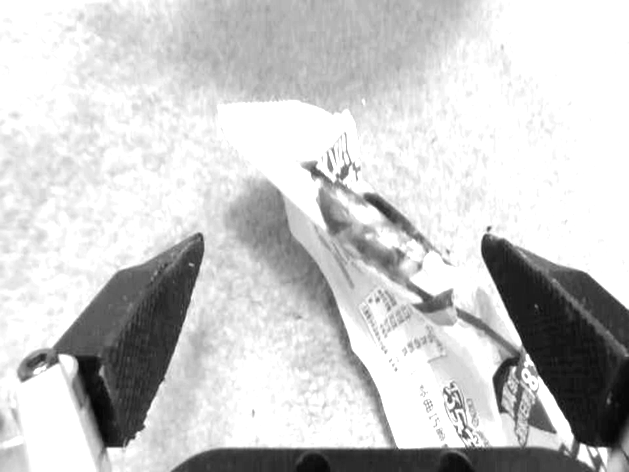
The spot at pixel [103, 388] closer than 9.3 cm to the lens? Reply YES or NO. YES
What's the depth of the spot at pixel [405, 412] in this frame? 14.2 cm
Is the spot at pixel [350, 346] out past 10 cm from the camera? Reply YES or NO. YES
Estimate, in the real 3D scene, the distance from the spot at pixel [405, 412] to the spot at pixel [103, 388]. 11.9 cm
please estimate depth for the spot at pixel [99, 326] 7.3 cm
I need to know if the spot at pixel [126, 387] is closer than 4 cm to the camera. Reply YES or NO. NO
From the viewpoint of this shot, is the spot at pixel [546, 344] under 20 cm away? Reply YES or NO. YES
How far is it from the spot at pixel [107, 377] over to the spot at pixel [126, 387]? 0.7 cm
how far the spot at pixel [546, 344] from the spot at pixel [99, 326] 11.7 cm
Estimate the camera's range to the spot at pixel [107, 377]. 6.7 cm
